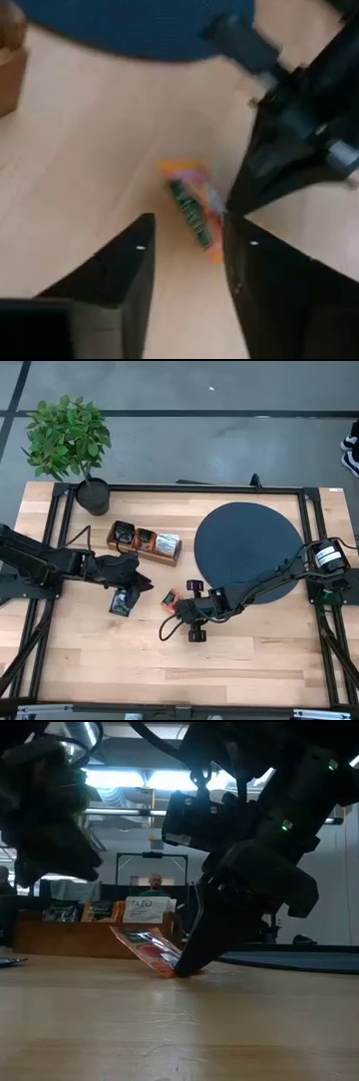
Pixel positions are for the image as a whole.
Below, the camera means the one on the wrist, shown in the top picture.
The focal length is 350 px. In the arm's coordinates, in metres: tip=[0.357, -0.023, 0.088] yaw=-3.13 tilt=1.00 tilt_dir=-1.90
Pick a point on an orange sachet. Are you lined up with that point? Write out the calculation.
Orange sachet: at (192, 202)
Going straight down, the gripper lands at: (83, 291)
Gap right in the picture ≈ 0.069 m
Gap up in the picture ≈ 0.065 m
Picture right, in the arm's axes = (cos(yaw), sin(yaw)) = (cos(-3.13), sin(-3.13)) = (-1.000, -0.012)
Picture up, in the arm's axes = (-sin(yaw), cos(yaw)) = (0.012, -1.000)
Move = gap right · picture right + gap up · picture up = 0.069 · (-1.000, -0.012) + 0.065 · (0.012, -1.000) = (-0.068, -0.066) m
Goal = tip + move = (0.357, -0.023) + (-0.068, -0.066) = (0.289, -0.089) m
Length of the move = √((-0.068)² + (-0.066)²) = 0.095 m
Lined up (within 0.02 m)? 0.095 ≥ 0.02, so no
